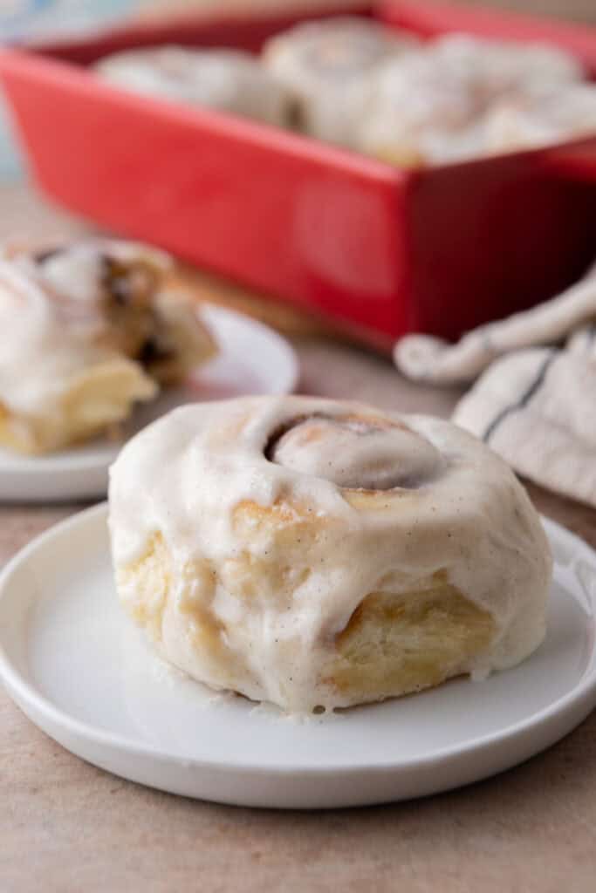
Operator: Longest side of the frosted cinnamon roll at (324, 551) — how long (cm)? Just the number.
Robot: 9.8
